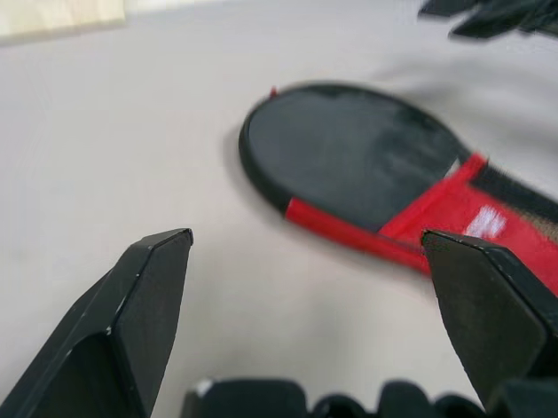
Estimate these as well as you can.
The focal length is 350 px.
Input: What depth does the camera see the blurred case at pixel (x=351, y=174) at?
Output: 0.220 meters
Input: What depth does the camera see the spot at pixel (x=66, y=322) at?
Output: 0.060 meters
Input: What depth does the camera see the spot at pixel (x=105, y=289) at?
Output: 0.065 meters
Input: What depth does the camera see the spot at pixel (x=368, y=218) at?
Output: 0.193 meters
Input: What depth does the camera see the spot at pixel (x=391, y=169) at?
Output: 0.232 meters
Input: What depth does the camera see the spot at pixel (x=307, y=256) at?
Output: 0.180 meters
